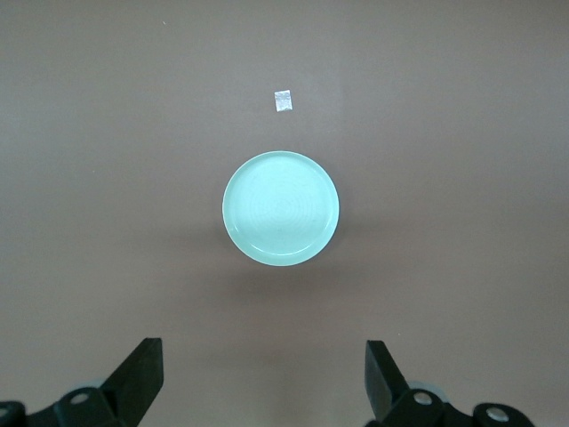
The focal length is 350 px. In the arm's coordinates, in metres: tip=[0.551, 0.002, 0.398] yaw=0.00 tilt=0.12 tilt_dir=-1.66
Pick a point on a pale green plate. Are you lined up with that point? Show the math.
Pale green plate: pixel (281, 205)
Where the gripper would land: (283, 204)
Offset right in the picture ≈ -0.004 m
Offset up in the picture ≈ -0.001 m
Picture right, in the arm's axes = (cos(yaw), sin(yaw)) = (cos(0.00), sin(0.00)) = (1.000, 0.000)
Picture up, in the arm's axes = (-sin(yaw), cos(yaw)) = (0.000, 1.000)
Move = offset right × picture right + offset up × picture up = -0.004 × (1.000, 0.000) + (-0.001) × (0.000, 1.000) = (-0.004, -0.001) m
Target = tip + move = (0.551, 0.002) + (-0.004, -0.001) = (0.547, 0.001) m
Distance to move = √((-0.004)² + (-0.001)²) = 0.004 m
Lined up (within 0.02 m)? 0.004 < 0.02, so yes
